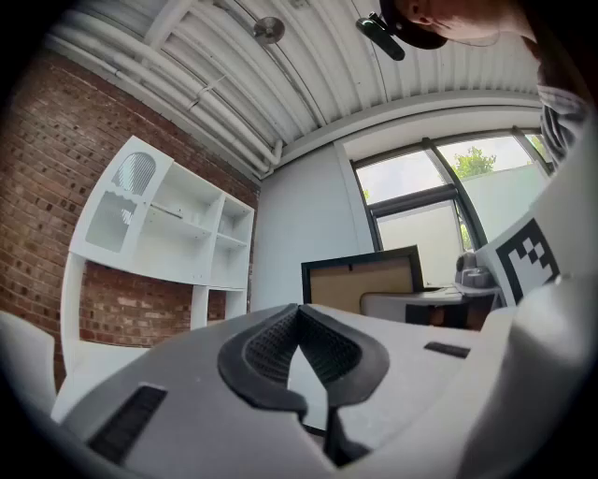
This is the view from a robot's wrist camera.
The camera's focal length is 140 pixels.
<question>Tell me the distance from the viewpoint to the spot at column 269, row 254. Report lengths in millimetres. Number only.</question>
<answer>1351</answer>
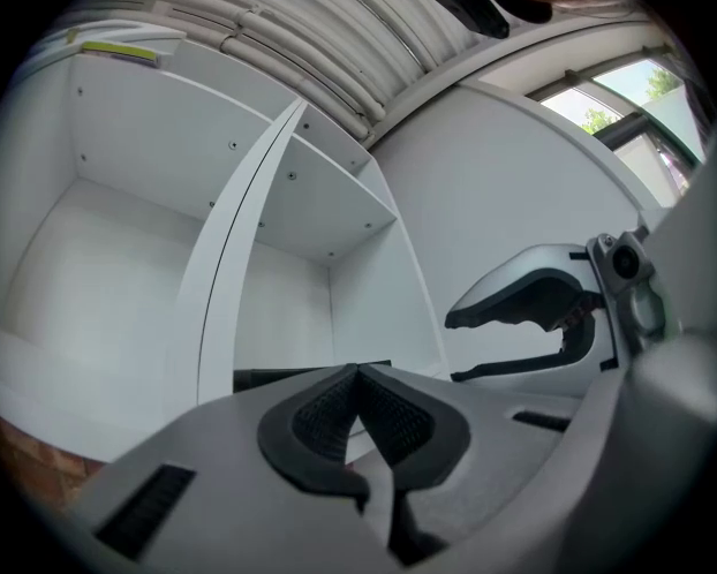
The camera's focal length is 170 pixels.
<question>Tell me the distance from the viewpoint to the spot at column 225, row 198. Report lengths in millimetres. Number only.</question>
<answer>90</answer>
